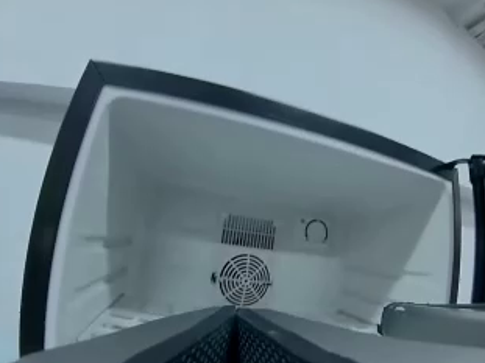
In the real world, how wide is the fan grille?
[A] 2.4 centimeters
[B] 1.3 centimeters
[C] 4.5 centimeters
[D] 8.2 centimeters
D
